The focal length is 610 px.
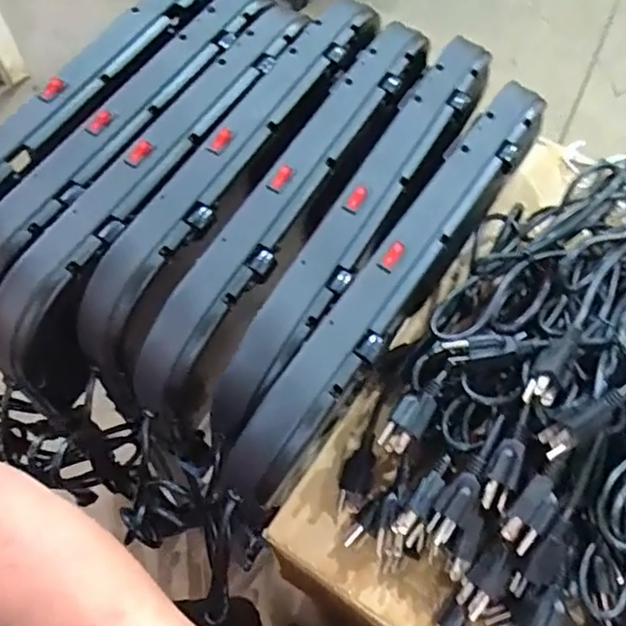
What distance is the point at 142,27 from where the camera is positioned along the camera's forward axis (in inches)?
24.26

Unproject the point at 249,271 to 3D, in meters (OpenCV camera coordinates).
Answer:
(-0.050, -0.033, 0.479)

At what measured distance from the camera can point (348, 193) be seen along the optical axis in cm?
50.3

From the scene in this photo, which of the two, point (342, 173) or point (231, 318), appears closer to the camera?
point (231, 318)

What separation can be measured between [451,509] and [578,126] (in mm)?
1872

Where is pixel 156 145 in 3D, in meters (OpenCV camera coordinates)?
(-0.137, -0.147, 0.532)

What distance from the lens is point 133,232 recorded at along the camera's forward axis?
49.3 centimetres

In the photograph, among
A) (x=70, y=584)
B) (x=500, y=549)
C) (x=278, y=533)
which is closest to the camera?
(x=70, y=584)

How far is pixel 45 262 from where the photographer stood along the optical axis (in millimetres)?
481

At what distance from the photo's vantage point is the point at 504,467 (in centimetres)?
44.1

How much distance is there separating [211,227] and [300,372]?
0.502ft

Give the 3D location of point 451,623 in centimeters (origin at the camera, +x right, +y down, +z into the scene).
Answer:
(10.2, 22.8, 44.6)

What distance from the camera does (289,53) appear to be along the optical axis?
23.14 inches

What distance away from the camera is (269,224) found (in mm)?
496

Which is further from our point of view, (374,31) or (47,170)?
(374,31)

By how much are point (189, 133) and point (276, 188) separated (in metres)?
0.10

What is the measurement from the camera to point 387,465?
53.3 centimetres

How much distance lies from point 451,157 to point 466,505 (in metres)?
0.29

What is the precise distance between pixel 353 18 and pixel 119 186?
288 millimetres

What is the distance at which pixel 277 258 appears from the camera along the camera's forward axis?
494mm

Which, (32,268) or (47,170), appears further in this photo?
(47,170)

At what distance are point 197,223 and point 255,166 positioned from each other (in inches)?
2.85

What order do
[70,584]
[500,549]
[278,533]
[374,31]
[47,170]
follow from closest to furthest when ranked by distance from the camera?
[70,584], [500,549], [278,533], [47,170], [374,31]
